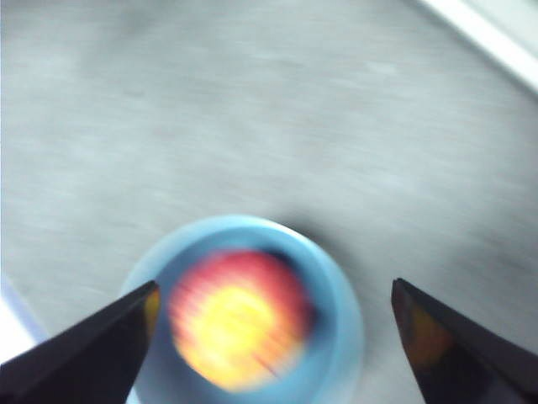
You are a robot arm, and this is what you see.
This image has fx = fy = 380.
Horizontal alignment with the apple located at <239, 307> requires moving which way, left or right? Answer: Left.
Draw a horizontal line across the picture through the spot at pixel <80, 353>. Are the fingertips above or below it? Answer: Above.
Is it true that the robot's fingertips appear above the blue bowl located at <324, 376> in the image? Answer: Yes.
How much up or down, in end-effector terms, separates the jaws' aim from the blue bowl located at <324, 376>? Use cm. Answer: Down by 9.8cm.
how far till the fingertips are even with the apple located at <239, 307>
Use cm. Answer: 5.4cm.
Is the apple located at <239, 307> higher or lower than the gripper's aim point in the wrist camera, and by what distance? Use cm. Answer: Down by 4.6cm.
